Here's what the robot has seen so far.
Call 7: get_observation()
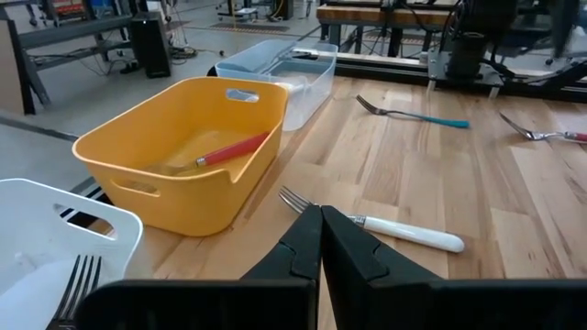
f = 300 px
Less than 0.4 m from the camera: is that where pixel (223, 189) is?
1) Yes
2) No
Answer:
1)
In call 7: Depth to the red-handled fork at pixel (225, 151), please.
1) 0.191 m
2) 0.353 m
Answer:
2)
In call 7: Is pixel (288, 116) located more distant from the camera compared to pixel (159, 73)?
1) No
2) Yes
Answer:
1)
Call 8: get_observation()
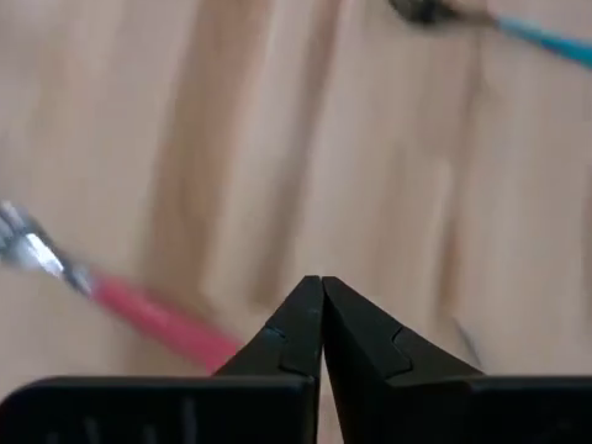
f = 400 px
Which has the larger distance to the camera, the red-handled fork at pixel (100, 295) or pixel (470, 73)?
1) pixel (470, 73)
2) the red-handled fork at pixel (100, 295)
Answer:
1)
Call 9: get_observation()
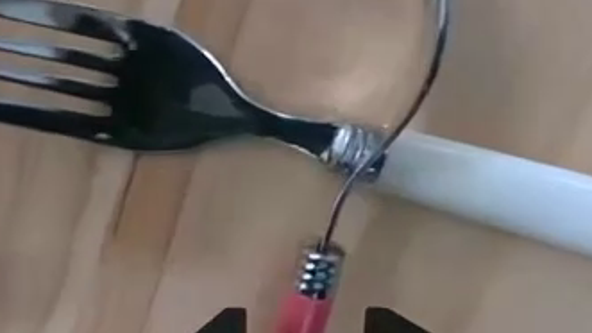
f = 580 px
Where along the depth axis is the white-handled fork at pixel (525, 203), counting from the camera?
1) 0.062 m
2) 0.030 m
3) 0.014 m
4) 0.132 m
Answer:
4)
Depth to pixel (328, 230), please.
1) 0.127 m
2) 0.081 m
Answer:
1)
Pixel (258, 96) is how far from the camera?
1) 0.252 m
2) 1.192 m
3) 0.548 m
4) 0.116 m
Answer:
4)
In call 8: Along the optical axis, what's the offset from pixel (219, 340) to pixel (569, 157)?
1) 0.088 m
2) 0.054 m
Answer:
2)
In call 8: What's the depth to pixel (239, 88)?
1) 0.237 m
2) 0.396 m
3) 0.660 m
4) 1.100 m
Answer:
1)
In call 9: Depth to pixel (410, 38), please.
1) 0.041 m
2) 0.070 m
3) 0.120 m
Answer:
3)
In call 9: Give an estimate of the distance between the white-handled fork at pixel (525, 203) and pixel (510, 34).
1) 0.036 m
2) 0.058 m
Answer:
1)
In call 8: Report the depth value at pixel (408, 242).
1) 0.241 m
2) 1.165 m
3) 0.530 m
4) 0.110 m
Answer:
1)
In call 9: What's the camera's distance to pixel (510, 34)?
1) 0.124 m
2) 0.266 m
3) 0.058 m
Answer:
1)
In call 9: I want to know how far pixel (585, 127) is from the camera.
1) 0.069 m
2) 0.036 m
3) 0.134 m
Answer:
3)
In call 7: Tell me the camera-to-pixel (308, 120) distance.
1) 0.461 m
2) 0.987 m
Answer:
1)
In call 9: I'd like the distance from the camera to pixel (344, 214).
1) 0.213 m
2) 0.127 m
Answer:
2)
